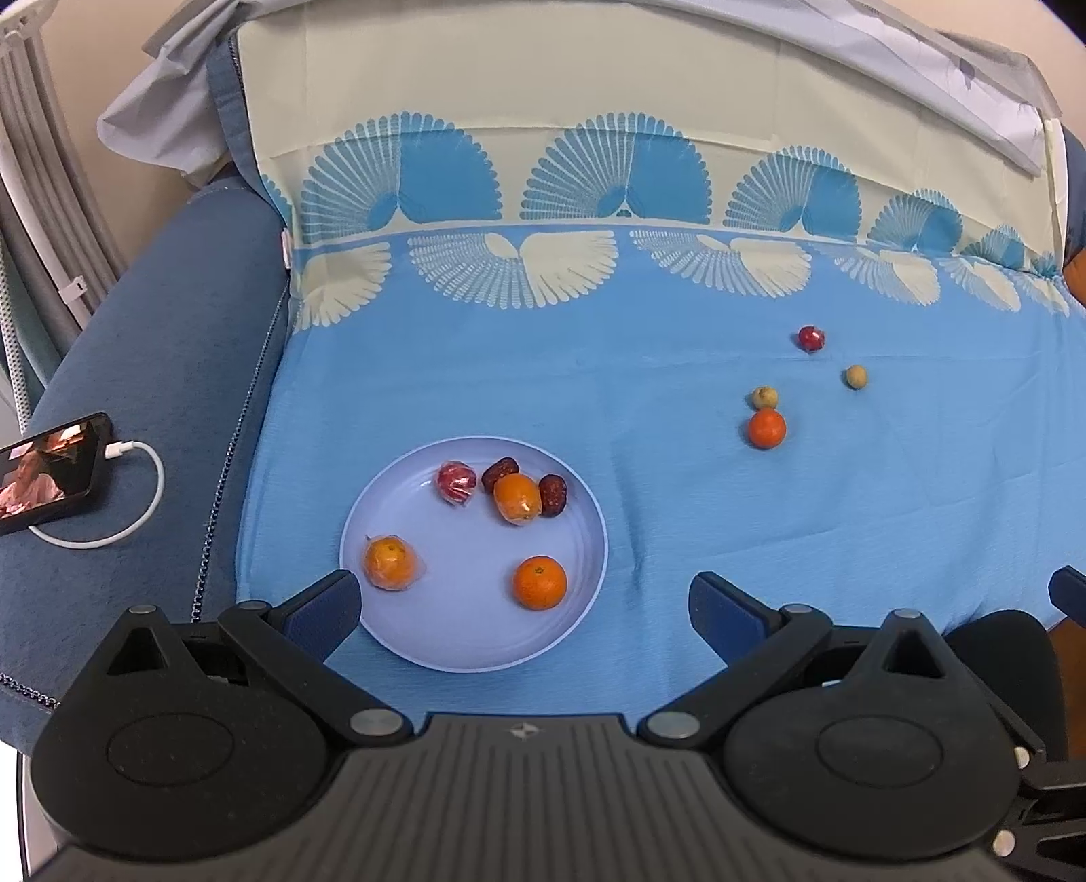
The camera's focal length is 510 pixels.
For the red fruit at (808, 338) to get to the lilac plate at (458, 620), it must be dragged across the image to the left.
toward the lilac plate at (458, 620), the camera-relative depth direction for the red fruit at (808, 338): closer
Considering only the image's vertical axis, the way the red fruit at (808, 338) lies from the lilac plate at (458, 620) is up.
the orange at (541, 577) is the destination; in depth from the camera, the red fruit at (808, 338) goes closer
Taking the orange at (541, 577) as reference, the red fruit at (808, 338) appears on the right side in the photo.
